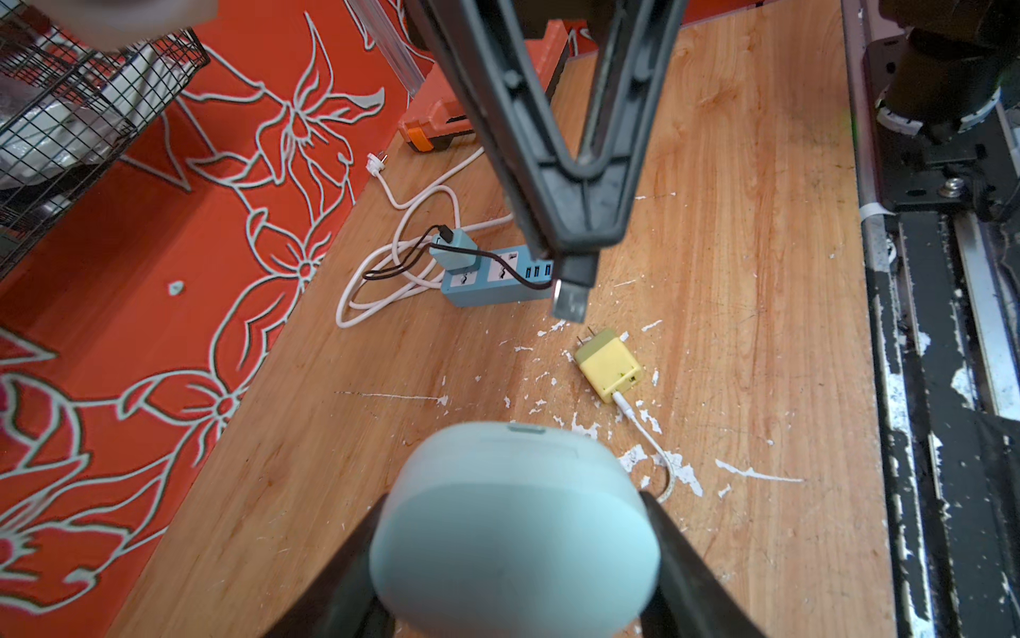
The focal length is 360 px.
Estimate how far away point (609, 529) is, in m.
0.068
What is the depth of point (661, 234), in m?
0.361
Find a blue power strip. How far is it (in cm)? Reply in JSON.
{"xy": [486, 286], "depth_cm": 38.9}
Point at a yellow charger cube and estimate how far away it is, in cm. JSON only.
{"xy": [611, 368], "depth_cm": 29.2}
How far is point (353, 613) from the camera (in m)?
0.068
